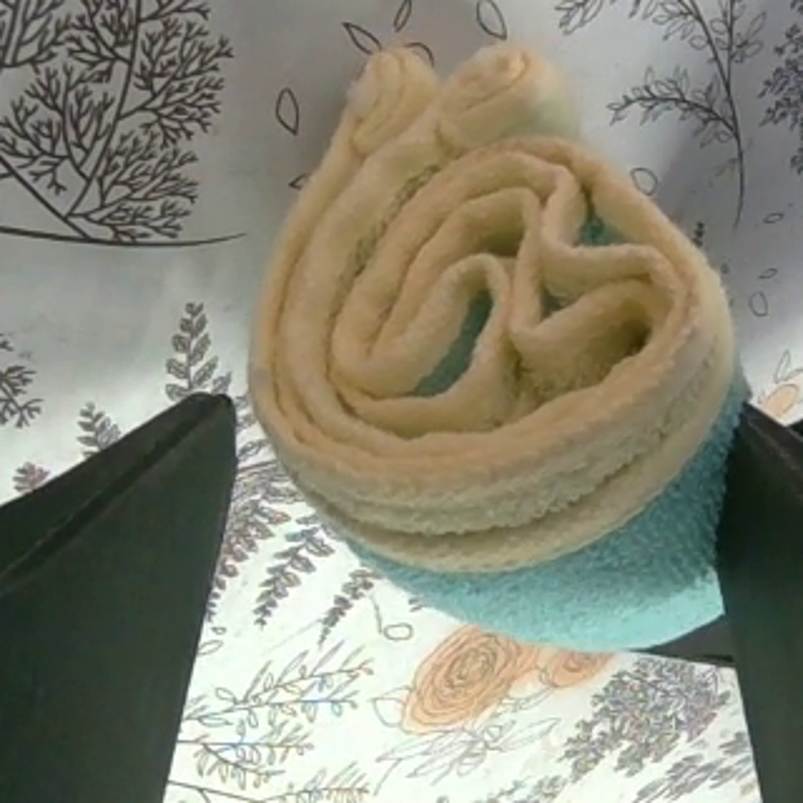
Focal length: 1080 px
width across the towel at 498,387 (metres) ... 0.058
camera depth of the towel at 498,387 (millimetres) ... 120
